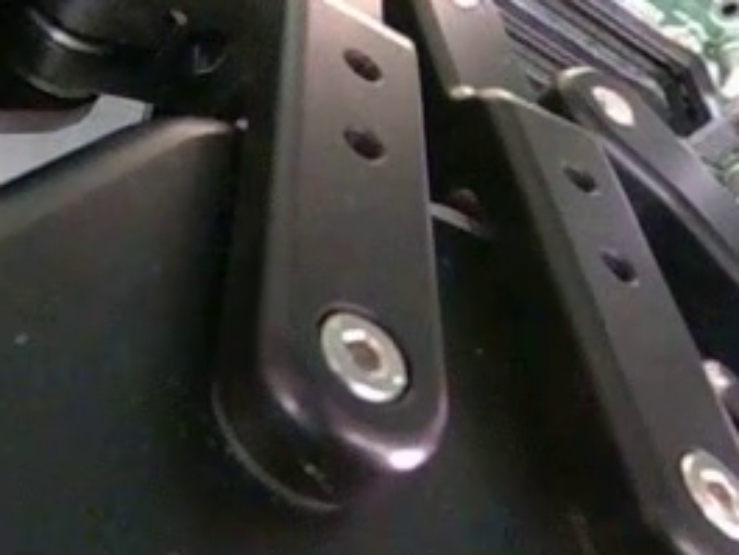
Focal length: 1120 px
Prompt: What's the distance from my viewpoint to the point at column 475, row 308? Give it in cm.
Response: approx. 8.5 centimeters

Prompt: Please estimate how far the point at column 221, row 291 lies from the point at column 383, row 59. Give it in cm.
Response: approx. 3.1 centimeters

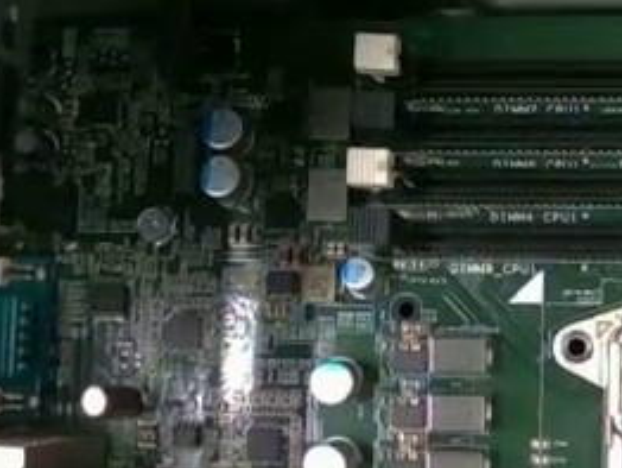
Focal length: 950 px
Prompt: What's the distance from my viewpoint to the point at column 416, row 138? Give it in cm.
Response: approx. 17.6 centimeters

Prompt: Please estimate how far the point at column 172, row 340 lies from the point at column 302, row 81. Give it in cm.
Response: approx. 5.6 centimeters

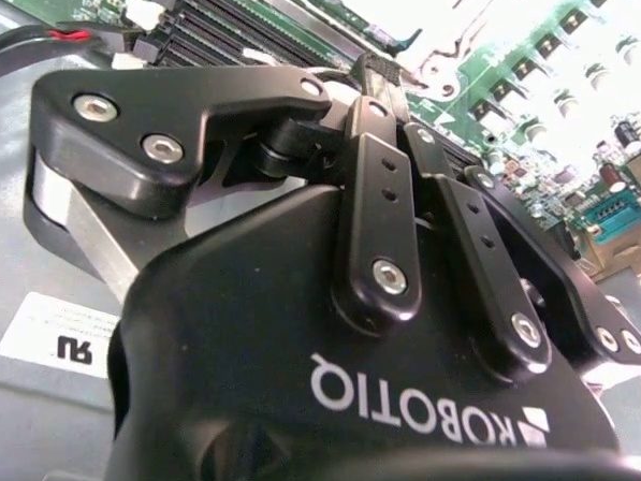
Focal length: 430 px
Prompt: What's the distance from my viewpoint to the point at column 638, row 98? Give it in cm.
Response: approx. 16.2 centimeters

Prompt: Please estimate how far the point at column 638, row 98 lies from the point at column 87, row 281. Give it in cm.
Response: approx. 20.3 centimeters

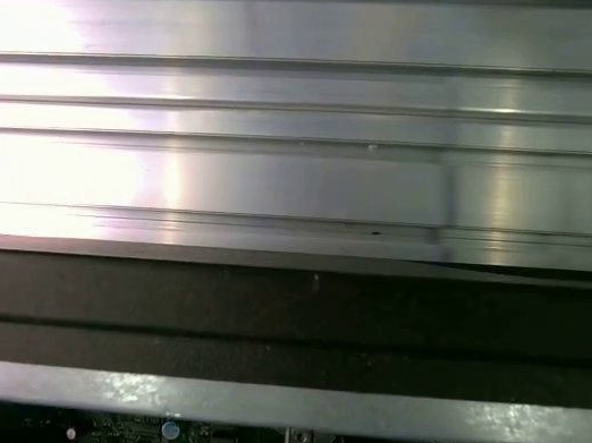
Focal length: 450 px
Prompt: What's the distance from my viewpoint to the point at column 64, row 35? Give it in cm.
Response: approx. 24.5 centimeters

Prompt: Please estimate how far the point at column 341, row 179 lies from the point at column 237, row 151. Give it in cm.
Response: approx. 5.7 centimeters

